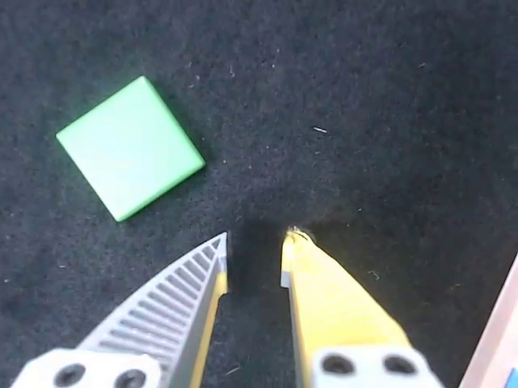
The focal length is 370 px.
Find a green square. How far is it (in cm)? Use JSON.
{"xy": [129, 148], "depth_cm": 11.8}
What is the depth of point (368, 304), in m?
0.091
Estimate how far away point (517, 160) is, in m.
0.135
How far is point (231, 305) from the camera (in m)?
0.136
